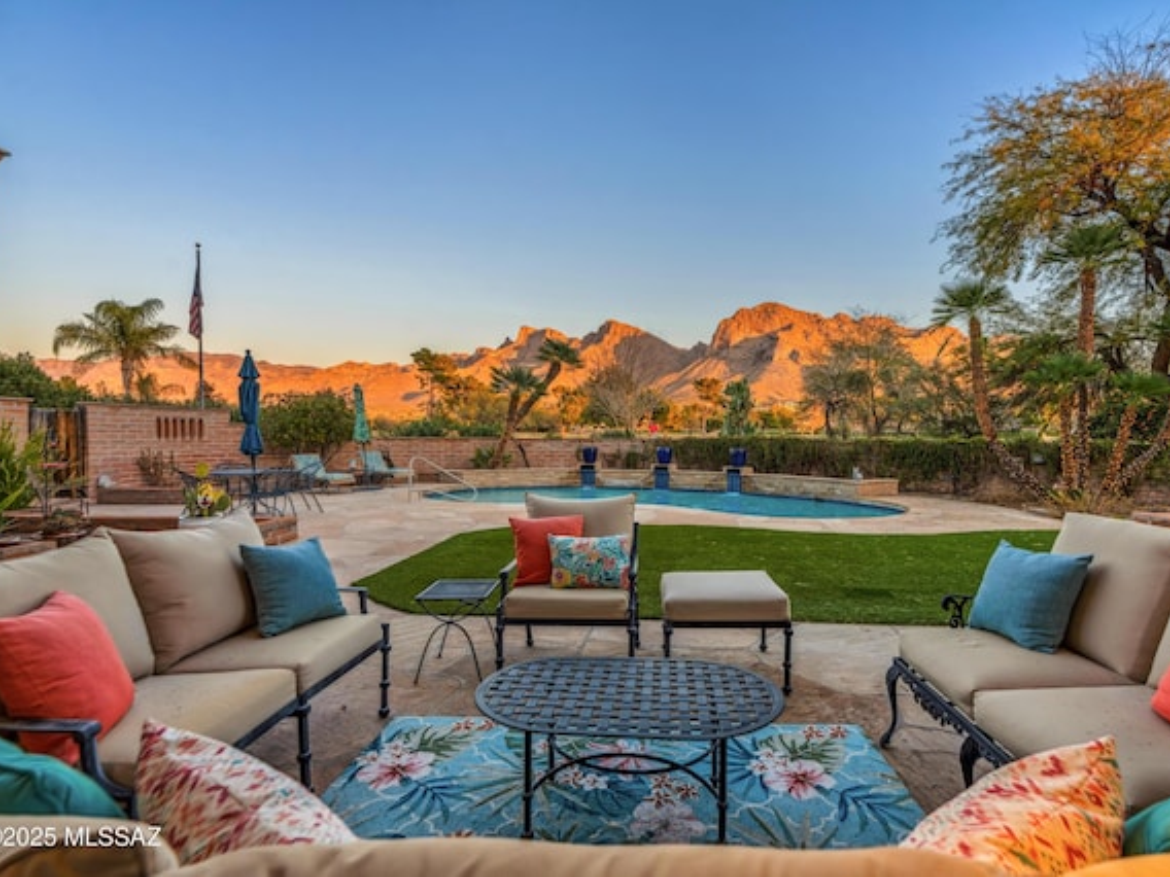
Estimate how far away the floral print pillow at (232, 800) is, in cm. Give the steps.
Endpoints: (135, 773), (356, 840)
True size ≈ 33.0 cm
Apparent size = √((356 - 135)² + (840 - 773)²) = 231 px
Focal length ≈ 630 px
Distance from the camera = focal length × true size / apparent size = 630 × 33.0 / 231 = 90.0 cm
